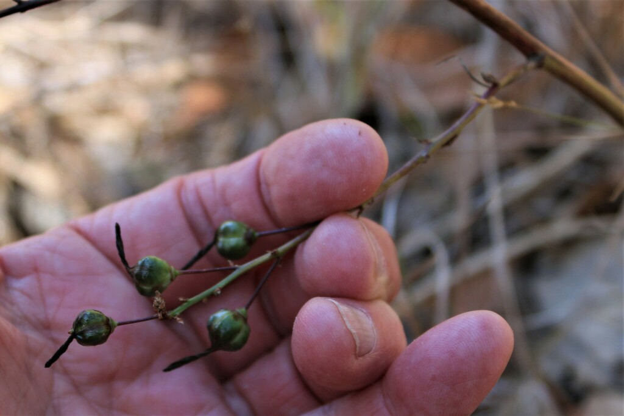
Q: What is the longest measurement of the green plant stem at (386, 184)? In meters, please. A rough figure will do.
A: 0.09 metres
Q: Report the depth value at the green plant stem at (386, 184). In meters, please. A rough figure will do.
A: 0.16 metres
